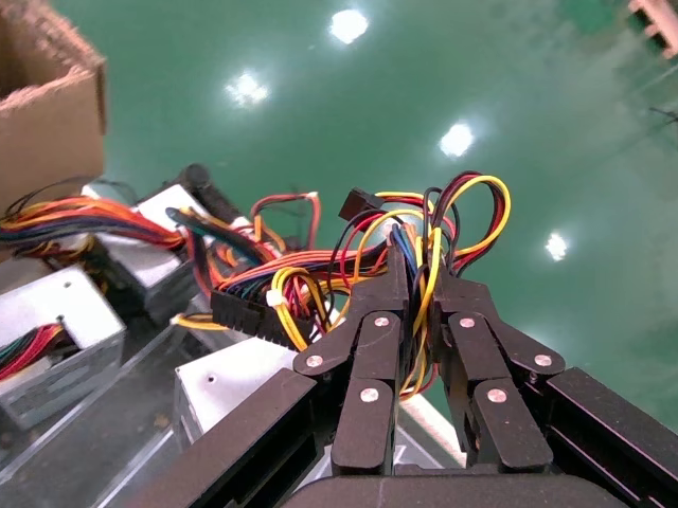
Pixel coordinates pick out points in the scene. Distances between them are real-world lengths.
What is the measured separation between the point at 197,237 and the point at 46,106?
0.474 ft

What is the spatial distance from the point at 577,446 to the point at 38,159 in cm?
44.0

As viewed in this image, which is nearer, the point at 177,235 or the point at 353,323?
the point at 353,323

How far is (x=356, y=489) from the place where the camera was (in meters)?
0.064

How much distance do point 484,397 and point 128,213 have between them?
349mm

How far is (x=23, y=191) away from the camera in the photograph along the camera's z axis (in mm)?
409

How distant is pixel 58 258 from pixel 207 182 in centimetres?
16.4

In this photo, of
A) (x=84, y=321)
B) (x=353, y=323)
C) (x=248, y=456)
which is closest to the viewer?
(x=248, y=456)

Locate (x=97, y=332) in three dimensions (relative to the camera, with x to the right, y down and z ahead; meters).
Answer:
(-0.175, 0.058, 0.355)

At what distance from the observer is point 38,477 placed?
0.434 metres

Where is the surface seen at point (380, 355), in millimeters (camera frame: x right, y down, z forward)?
(9, 22, 101)

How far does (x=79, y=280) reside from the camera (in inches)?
14.49

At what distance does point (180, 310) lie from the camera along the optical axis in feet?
1.515

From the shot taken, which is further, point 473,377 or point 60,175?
point 60,175

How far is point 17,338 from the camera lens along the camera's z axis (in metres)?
0.305

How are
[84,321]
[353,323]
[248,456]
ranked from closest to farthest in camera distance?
[248,456] → [353,323] → [84,321]

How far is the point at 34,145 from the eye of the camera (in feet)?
1.261

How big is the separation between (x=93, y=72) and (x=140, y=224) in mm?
138

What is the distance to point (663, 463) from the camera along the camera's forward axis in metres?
0.068

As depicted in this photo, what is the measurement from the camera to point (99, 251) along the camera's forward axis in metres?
0.396

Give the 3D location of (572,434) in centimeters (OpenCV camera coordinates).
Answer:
(4.6, 3.6, 8.7)

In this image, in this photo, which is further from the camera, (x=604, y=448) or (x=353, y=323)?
(x=353, y=323)

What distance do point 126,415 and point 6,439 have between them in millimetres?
94
